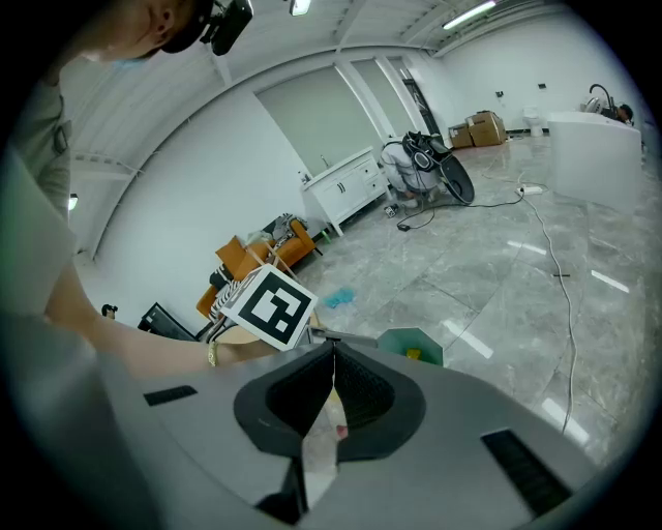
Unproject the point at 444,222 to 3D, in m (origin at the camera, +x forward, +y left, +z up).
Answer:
(1.095, -0.899, 0.368)

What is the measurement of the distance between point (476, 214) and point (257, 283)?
1475 millimetres

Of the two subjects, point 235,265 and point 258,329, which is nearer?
point 258,329

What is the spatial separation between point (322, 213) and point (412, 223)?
1286mm

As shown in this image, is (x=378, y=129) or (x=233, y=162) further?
(x=378, y=129)

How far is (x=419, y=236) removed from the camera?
1.15 m

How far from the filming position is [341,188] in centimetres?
184.7

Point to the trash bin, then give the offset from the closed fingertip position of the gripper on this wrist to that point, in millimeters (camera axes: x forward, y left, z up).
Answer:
(398, 341), offset (358, -220, -192)

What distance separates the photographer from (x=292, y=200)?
2.13 meters

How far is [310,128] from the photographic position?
1.89 meters

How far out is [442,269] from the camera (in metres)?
0.81

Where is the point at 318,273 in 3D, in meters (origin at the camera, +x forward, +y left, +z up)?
(1.613, 0.169, -0.072)

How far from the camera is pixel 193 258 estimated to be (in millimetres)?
1893

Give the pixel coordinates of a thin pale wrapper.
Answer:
[323, 446]

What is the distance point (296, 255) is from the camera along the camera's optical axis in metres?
1.75

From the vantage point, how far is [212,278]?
2.05 metres

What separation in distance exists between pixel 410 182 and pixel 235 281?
215.8cm

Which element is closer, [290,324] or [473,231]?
[290,324]

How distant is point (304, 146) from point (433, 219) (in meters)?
2.05
